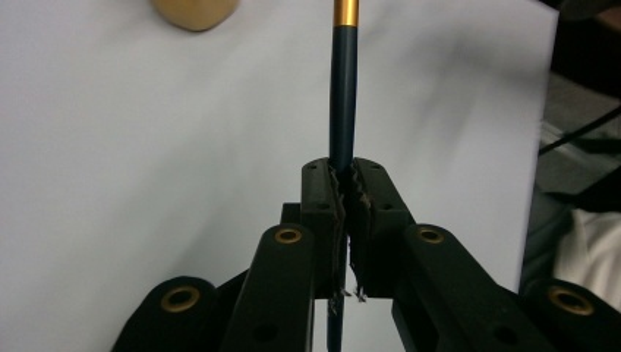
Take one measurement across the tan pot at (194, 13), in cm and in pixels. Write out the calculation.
Real size ≈ 5.9 cm
Edges: (160, 16), (230, 16)
Size in pixels = 230 − 160 = 70 px
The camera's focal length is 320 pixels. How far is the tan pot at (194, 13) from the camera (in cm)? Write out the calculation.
Distance from the camera = focal length × real size ÷ size in pixels = 320 × 5.9 ÷ 70 = 27.0 cm
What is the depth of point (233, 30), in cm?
28.7
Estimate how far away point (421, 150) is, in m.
0.266
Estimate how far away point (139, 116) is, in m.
0.232
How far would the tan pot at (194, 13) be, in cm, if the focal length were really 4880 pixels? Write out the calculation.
Distance from the camera = focal length × real size ÷ size in pixels = 4880 × 5.9 ÷ 70 = 411.3 cm
